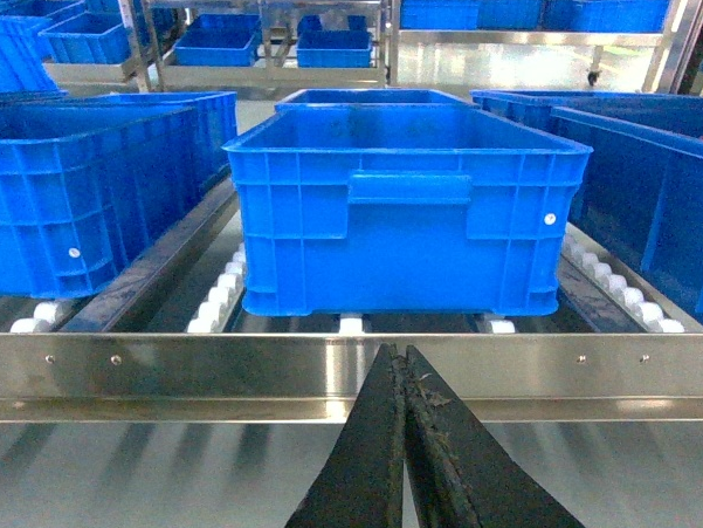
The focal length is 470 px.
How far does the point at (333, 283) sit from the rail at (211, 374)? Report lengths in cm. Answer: 14.1 centimeters.
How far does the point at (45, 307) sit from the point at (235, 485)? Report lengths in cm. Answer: 34.8 centimeters.
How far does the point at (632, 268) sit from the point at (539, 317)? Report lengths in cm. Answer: 20.9 centimeters.
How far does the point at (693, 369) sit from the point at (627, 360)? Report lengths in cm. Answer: 7.1 centimeters.
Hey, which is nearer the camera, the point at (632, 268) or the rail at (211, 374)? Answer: The rail at (211, 374).
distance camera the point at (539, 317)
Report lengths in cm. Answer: 48.4 centimeters.
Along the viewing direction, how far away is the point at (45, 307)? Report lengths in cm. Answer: 49.1 centimeters.
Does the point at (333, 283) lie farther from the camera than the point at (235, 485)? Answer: No.
